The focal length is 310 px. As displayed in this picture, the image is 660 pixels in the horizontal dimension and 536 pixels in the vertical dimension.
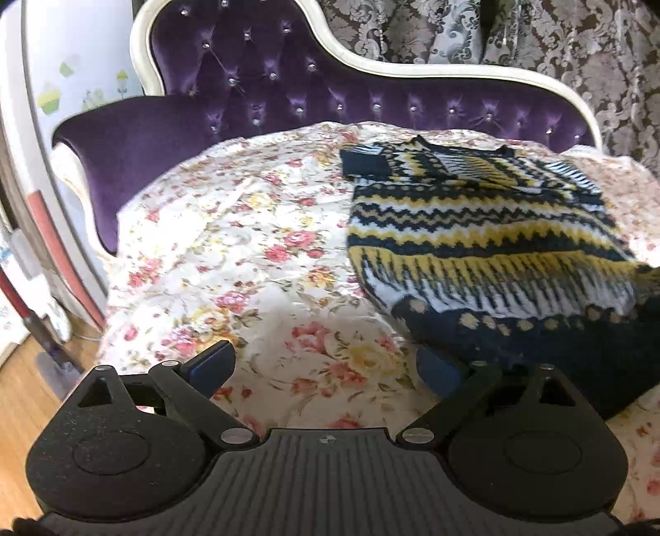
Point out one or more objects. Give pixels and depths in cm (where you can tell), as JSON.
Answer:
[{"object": "white cabinet", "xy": [49, 123]}, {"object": "floral bed cover", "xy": [256, 264], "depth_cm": 23.4}, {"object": "small knitted sweater", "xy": [474, 243], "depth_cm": 24.4}, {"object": "purple tufted headboard", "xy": [330, 95], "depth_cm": 64.8}]

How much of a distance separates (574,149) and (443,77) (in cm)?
39.2

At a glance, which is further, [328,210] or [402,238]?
[328,210]

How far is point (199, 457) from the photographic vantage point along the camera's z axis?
5.1 centimetres

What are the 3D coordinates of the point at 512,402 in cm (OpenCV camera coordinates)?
(5.8, 3.9, 7.7)

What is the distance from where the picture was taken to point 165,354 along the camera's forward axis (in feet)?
0.513

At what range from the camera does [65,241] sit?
20.13 inches

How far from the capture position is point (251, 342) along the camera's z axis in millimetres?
163

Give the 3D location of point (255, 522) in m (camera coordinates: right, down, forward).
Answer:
(-0.012, 0.040, 0.038)

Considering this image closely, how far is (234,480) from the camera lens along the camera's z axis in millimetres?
47

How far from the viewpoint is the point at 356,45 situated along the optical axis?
23.96 inches

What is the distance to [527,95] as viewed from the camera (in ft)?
1.766

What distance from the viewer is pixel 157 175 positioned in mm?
479

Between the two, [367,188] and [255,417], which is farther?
[367,188]

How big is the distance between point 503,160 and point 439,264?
309 mm

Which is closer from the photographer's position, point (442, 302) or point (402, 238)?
point (442, 302)

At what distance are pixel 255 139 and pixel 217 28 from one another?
32.8 centimetres

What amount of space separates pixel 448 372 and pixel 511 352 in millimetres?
72
